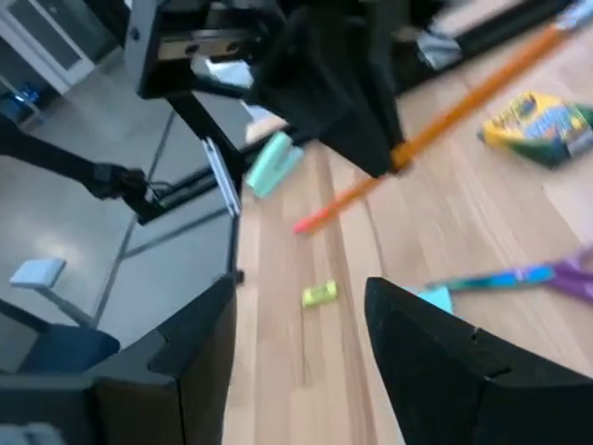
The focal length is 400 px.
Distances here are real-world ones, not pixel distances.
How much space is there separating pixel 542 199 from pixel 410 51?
346 millimetres

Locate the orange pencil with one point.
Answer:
(482,92)

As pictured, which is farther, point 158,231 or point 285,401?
point 158,231

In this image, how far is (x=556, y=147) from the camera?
1.502 feet

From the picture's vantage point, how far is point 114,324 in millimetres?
2153

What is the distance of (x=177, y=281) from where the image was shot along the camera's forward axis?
2131 mm

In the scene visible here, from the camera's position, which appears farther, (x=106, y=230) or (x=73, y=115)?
(x=73, y=115)

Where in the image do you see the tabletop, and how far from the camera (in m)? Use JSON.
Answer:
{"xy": [507, 210], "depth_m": 0.468}

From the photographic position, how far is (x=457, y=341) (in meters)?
0.072

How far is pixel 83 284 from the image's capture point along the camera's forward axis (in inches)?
103.39

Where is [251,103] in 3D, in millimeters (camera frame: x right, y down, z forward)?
(-24, -61, 204)

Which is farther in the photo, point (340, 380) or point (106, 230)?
point (106, 230)

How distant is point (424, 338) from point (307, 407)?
0.400 m

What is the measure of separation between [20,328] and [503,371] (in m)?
1.688

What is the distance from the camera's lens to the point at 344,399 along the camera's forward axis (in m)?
0.420

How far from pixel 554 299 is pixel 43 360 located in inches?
57.79

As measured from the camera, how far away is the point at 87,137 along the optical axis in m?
4.764

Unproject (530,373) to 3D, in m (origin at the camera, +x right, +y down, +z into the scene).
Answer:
(0.034, 0.022, 0.061)

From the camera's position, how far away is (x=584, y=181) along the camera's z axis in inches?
17.57
